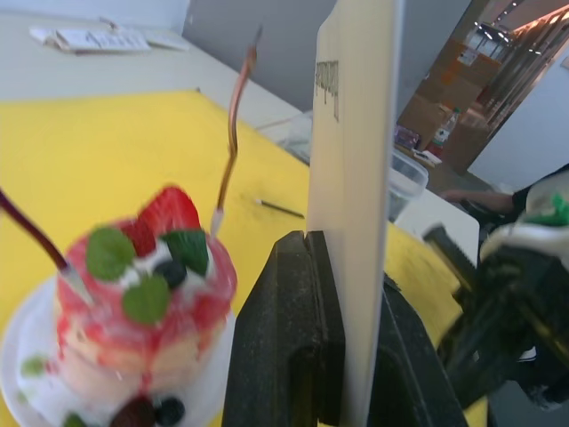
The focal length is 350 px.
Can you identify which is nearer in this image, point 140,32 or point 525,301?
point 525,301

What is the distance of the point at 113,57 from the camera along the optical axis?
0.538 metres

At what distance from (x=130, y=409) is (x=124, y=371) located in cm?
1.8

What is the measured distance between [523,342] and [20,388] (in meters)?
0.242

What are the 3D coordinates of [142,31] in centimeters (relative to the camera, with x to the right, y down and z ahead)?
(-27.5, -35.1, 67.1)

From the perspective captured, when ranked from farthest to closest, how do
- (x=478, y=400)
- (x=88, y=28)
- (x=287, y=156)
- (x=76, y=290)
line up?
1. (x=88, y=28)
2. (x=287, y=156)
3. (x=478, y=400)
4. (x=76, y=290)

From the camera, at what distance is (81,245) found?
16.3cm

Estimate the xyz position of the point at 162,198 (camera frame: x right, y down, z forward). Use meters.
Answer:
(-0.063, -0.008, 0.181)

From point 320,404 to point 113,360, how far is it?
0.123 m

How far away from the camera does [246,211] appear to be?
0.335 m

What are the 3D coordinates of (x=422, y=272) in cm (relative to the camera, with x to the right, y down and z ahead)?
(14.9, 6.4, 37.6)

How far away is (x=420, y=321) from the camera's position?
63 millimetres

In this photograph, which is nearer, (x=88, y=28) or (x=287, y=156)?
(x=287, y=156)

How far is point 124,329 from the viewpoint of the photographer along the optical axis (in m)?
0.143

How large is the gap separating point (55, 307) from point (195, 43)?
0.773 m

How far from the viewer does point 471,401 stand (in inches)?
6.55

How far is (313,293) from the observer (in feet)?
0.212

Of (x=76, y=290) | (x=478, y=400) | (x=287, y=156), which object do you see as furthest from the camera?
(x=287, y=156)

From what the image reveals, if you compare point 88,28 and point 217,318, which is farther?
point 88,28

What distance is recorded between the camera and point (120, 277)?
0.495 ft

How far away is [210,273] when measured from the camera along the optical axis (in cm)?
17.3

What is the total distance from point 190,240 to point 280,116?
1.596 ft
